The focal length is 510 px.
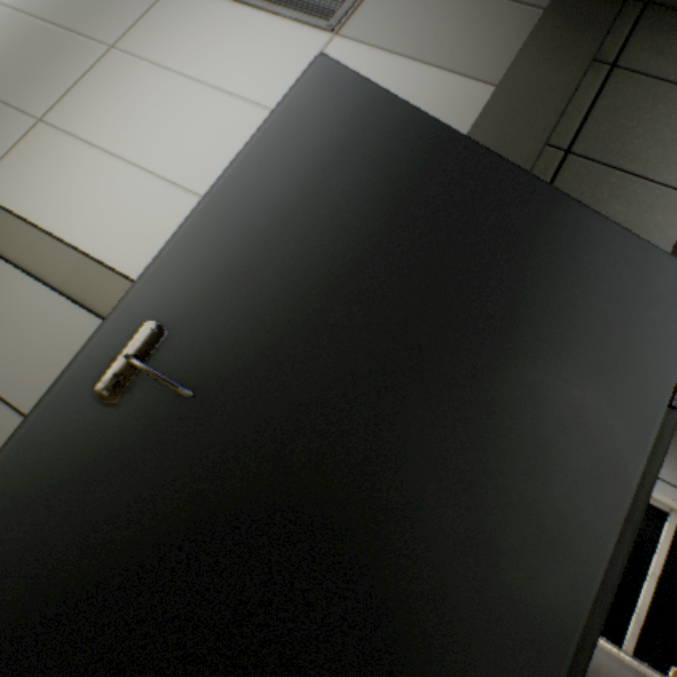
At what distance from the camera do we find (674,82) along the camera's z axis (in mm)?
1821

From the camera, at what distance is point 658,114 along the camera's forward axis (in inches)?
70.6

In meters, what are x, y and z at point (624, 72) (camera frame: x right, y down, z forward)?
(1.17, -1.09, 1.89)

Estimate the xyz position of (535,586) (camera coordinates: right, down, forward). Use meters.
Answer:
(0.50, 0.62, 1.29)

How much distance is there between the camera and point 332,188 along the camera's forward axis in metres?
1.49

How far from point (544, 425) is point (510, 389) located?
134 millimetres

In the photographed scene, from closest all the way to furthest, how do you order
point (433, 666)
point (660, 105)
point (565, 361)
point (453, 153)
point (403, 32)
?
point (433, 666) < point (565, 361) < point (453, 153) < point (660, 105) < point (403, 32)

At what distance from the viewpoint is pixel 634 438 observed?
1.36 metres

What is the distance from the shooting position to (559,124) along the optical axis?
73.8 inches

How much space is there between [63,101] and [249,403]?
1.99 meters

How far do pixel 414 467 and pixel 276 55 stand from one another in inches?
77.6

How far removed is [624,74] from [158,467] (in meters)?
2.18

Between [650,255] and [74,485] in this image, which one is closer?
[74,485]

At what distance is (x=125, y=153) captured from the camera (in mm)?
2304

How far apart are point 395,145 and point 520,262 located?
524mm

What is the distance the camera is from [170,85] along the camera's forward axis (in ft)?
7.85

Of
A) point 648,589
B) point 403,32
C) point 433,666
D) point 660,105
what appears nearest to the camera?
point 433,666

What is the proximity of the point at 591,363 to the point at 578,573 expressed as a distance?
55 centimetres

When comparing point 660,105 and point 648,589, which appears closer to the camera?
point 660,105

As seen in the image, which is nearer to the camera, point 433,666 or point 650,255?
point 433,666

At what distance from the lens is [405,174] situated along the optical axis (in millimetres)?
1506

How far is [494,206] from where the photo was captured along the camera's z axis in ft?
4.89

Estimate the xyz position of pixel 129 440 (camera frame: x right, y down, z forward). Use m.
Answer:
(-0.50, 0.24, 1.36)
